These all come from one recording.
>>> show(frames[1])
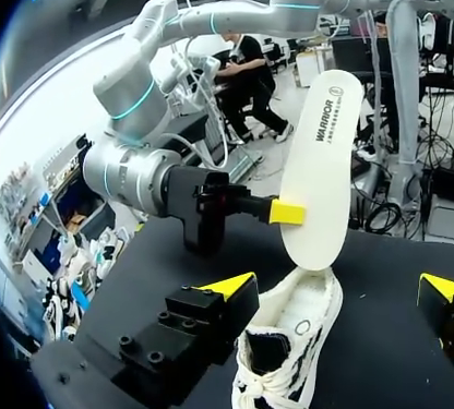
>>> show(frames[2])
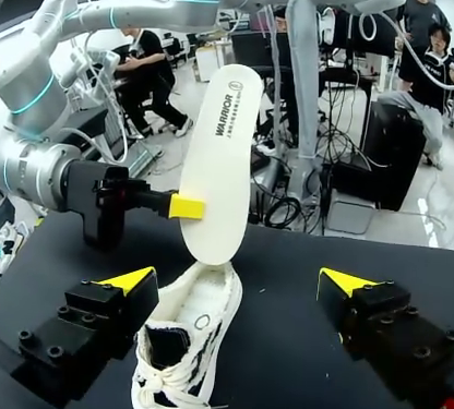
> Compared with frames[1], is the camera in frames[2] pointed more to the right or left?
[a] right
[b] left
[a]
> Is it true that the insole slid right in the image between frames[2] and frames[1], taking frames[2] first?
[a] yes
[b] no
[a]
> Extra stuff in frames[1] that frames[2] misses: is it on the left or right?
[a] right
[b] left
[b]
